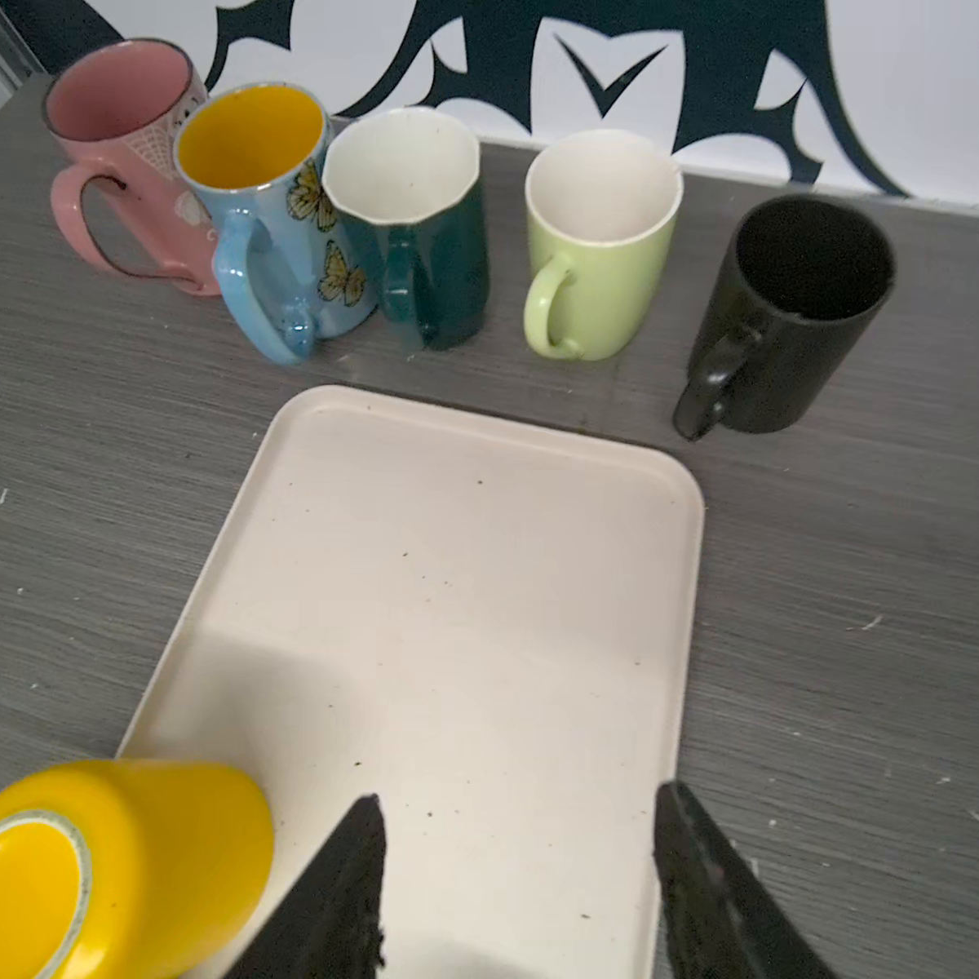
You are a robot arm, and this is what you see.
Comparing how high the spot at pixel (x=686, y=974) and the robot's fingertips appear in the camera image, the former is lower.
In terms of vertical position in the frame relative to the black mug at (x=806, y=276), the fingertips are further down.
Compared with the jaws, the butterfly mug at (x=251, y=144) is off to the left.
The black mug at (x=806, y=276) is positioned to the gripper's right.
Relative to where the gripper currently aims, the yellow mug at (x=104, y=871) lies 5.4 in to the left and 3.9 in down.
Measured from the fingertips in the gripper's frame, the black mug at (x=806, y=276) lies 6.6 in to the right, 2.0 in up and 10.8 in forward.
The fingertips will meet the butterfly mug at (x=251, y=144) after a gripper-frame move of 6.3 in to the left, 4.6 in up and 12.8 in forward.
